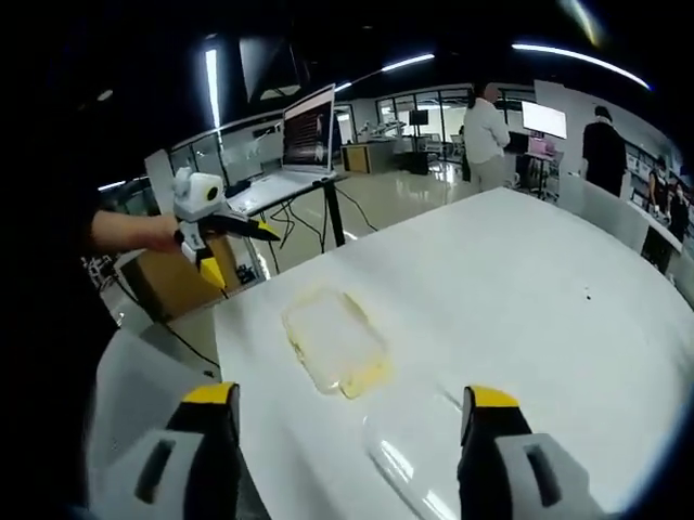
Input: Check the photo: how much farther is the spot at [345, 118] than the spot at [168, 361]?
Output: 446.2 centimeters.
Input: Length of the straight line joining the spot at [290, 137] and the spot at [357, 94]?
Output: 567.6 centimeters.
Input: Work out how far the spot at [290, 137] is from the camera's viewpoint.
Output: 63.6 centimeters.
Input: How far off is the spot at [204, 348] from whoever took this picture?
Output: 132.7 centimeters.
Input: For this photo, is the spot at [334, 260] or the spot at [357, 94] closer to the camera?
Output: The spot at [334, 260].
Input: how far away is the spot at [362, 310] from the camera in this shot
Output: 35.2 centimeters.
